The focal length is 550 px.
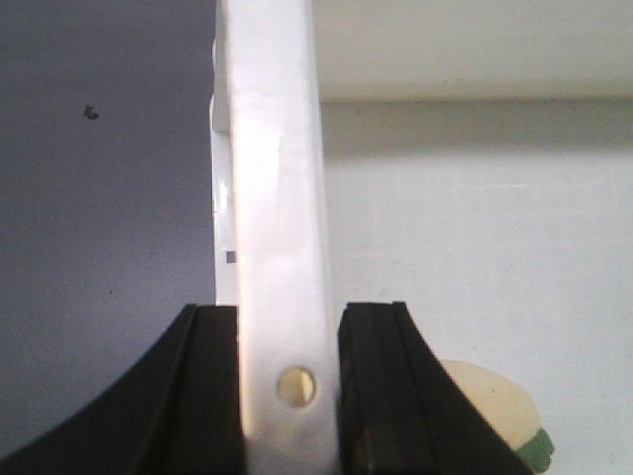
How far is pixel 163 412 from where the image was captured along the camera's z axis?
75 millimetres

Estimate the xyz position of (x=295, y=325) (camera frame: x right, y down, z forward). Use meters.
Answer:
(-0.003, 0.014, 0.091)

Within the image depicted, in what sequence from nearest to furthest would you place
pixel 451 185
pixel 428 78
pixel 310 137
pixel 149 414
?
pixel 149 414
pixel 310 137
pixel 428 78
pixel 451 185

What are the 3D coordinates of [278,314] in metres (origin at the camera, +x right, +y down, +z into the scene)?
(-0.006, 0.013, 0.091)

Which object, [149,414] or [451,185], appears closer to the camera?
[149,414]

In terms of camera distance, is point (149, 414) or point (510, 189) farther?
point (510, 189)

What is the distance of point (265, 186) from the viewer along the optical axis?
9.8cm

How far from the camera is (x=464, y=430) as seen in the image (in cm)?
7.5

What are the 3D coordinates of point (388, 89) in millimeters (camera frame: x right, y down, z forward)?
(70, -142, 527)

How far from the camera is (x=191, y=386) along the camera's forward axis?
84 mm

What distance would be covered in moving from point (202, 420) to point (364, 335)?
0.097ft

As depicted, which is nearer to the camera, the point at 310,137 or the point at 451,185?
the point at 310,137

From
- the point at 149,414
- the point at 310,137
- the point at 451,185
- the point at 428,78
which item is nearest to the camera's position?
the point at 149,414

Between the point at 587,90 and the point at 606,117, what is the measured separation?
120mm

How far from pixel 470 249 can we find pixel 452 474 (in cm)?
54.1

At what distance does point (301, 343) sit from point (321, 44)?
8.26 inches

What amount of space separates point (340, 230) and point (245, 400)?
46.3 centimetres

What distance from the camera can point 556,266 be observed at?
624 millimetres

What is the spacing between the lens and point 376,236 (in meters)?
0.56

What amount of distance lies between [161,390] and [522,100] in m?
0.74

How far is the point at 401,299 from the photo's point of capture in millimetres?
523

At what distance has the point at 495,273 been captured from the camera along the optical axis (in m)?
0.59

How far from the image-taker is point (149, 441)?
0.07 meters
